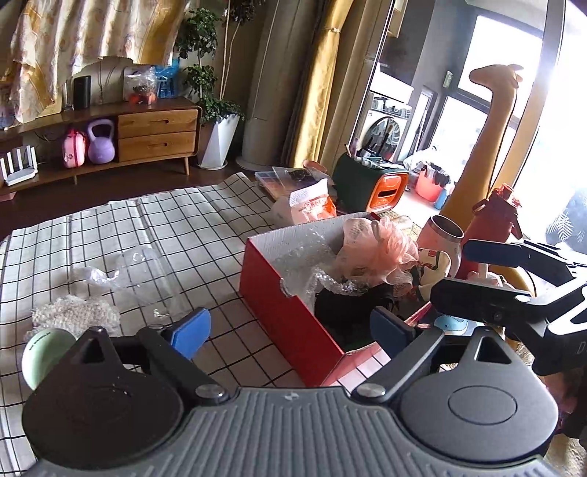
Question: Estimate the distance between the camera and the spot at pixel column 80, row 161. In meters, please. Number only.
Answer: 1.181

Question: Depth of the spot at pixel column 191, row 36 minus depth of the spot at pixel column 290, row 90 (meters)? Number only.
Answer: -0.424

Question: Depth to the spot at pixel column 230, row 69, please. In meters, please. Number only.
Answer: 1.543

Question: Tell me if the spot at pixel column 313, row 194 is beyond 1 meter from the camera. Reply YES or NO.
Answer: NO

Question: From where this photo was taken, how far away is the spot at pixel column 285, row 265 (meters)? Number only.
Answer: 0.460

